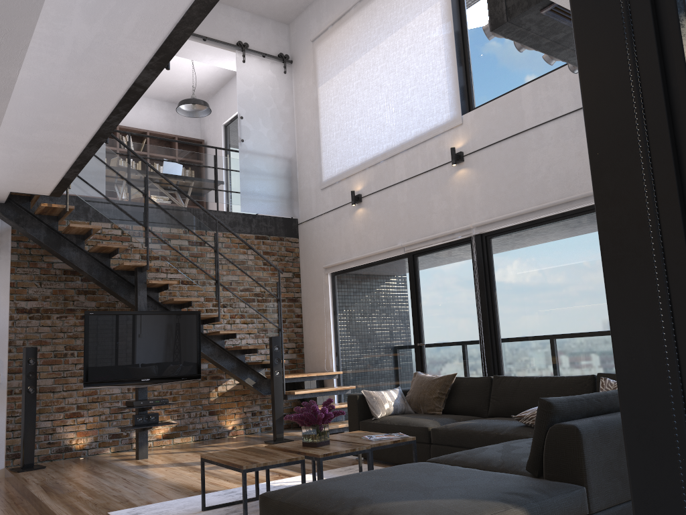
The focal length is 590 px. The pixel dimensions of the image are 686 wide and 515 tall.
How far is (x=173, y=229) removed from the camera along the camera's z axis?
6533mm

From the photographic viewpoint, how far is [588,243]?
499cm

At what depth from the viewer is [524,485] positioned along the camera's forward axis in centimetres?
242

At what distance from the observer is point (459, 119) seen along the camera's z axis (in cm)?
613

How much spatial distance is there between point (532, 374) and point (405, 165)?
274 cm

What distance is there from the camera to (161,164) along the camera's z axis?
7.69m

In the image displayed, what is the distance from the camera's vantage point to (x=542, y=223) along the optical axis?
5.34 meters

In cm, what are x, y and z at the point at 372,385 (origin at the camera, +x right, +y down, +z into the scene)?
(36, 145, 722)

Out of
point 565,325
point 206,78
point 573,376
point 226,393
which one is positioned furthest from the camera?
point 206,78

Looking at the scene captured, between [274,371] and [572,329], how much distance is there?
3.34 meters

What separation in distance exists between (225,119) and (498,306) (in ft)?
23.1

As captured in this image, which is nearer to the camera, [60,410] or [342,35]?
[60,410]

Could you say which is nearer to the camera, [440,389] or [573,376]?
[573,376]

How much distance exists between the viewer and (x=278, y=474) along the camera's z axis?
4.89 meters

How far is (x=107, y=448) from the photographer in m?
6.69

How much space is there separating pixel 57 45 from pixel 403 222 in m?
4.27

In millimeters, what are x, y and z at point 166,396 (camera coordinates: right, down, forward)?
(-2129, 1566, 7165)

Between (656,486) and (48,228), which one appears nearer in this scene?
(656,486)

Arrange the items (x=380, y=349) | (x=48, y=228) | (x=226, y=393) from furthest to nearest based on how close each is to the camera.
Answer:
1. (x=226, y=393)
2. (x=380, y=349)
3. (x=48, y=228)

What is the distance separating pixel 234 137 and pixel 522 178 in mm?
6536

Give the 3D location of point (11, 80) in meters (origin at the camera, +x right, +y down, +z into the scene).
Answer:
(-1.47, -0.83, 2.64)

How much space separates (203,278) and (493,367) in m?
3.25

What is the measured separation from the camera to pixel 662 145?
91 cm
